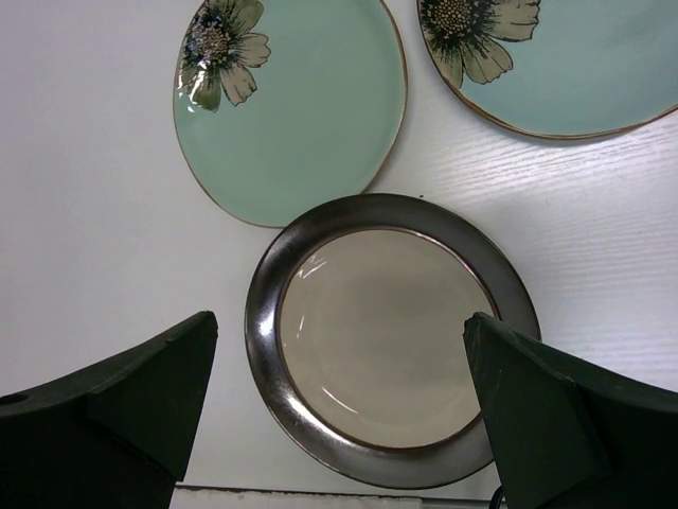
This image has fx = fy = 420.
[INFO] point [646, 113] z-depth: 23.8 cm
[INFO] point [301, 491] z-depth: 38.0 cm
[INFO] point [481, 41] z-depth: 27.4 cm
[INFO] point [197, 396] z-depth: 12.9 cm
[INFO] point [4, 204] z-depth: 46.5 cm
